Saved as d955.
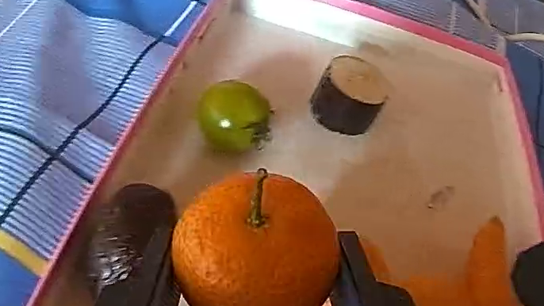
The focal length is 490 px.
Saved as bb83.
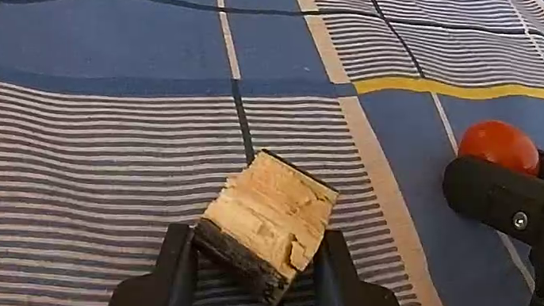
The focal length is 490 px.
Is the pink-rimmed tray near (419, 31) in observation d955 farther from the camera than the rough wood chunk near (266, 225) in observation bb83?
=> Yes
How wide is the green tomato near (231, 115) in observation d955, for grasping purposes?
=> 32 millimeters
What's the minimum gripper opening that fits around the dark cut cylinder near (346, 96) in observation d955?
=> 34 millimeters
